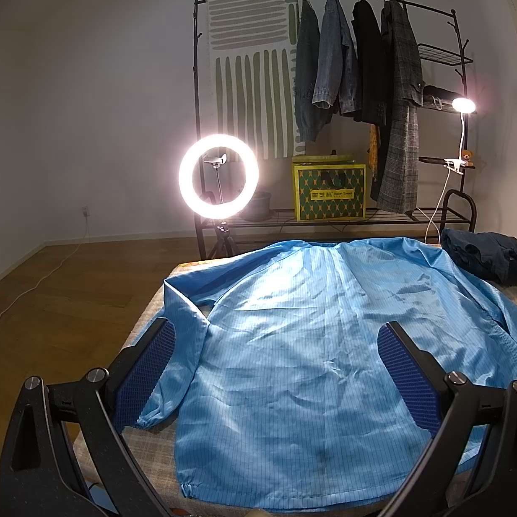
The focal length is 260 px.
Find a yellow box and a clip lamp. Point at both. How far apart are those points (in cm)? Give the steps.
Yellow box: at (329, 190), depth ≈ 112.0 cm
Clip lamp: at (463, 105), depth ≈ 73.2 cm
Gap across the image ≈ 64.4 cm
Depth gap = 112.0 − 73.2 = 38.8 cm
Distance = √(gap across the image² + depth gap²) = √(64.4² + 38.8²) = 75.2 cm
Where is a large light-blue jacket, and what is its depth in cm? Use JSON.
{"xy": [305, 341], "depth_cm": 42.1}
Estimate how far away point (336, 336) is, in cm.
42.1
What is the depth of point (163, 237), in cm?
177.4
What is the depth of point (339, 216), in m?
1.167
